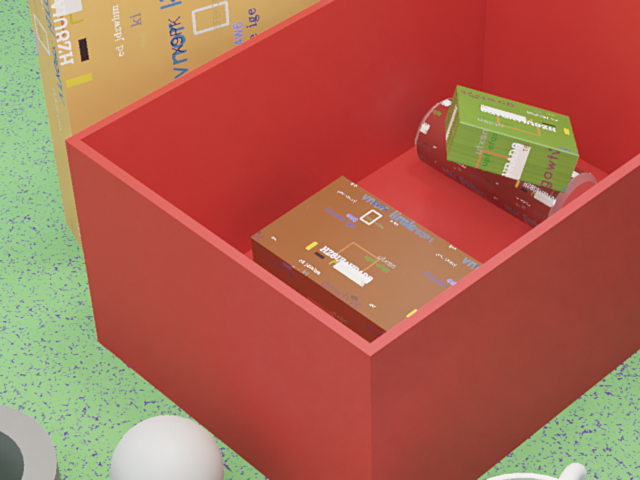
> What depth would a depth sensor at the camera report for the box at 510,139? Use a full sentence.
Looking through the camera, the box at 510,139 is about 108.2 cm away.
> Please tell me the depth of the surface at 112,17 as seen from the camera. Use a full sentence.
The surface at 112,17 appears at a camera distance of 104.3 cm.
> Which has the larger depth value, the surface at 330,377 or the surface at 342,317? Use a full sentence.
Of the pair the surface at 330,377 and the surface at 342,317, the one farther out is the surface at 342,317.
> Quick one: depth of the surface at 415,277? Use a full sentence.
By my estimate, the surface at 415,277 is 107.0 cm from the camera.
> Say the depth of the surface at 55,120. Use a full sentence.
From where the picture was taken, the surface at 55,120 is about 111.6 cm away.
